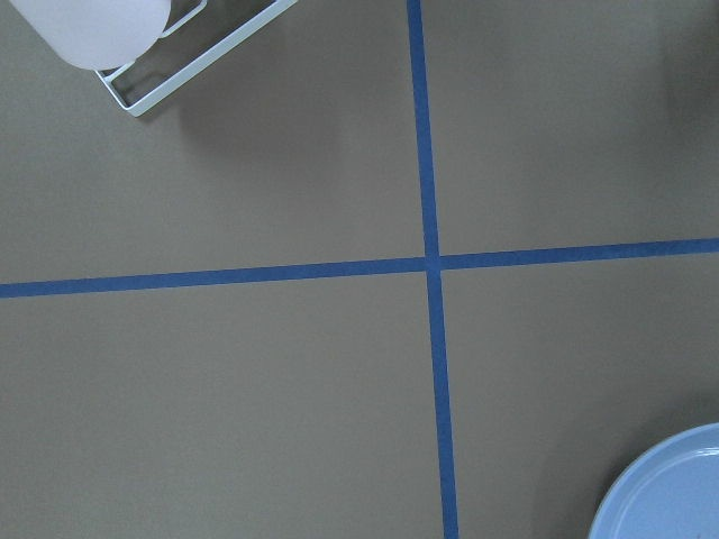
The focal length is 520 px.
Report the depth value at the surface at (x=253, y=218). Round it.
I'd say 37 centimeters.
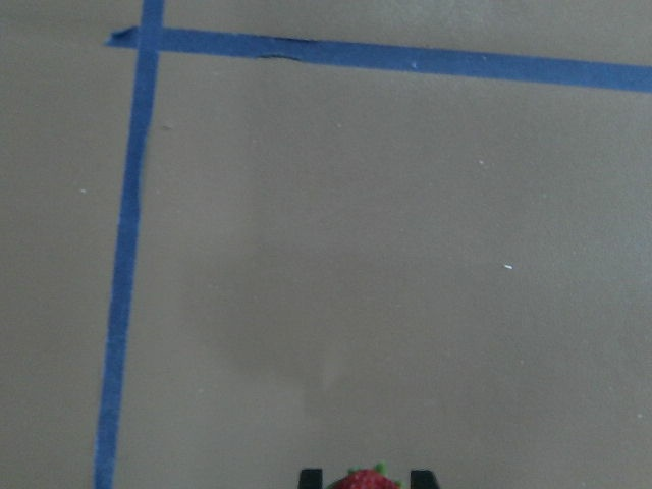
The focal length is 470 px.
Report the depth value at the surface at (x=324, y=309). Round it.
I'd say 20 centimeters.
